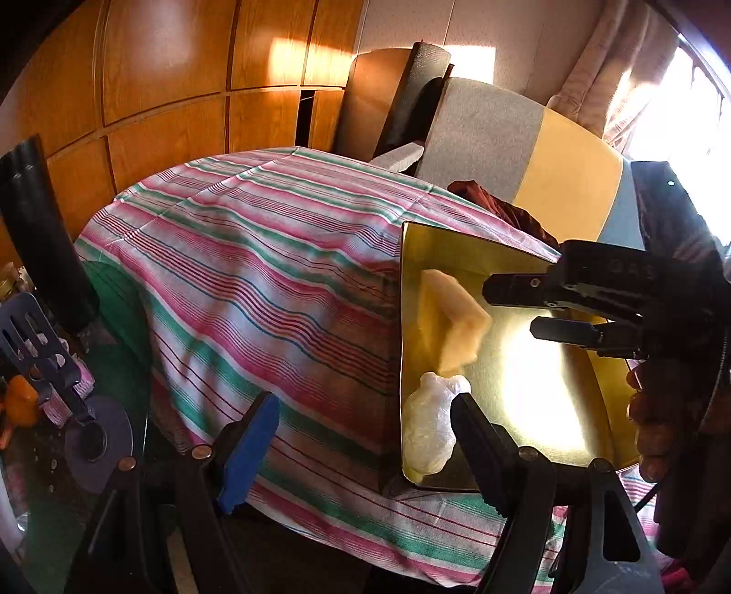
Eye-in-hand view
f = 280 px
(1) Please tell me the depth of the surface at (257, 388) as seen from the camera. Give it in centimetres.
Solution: 19.7 cm
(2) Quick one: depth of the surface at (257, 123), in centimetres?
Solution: 71.2 cm
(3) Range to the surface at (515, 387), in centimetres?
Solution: 23.6 cm
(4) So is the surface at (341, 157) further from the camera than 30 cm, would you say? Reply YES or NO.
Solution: YES
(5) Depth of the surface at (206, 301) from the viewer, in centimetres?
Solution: 24.5 cm
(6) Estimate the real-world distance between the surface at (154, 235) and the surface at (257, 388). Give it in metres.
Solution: 0.299 m
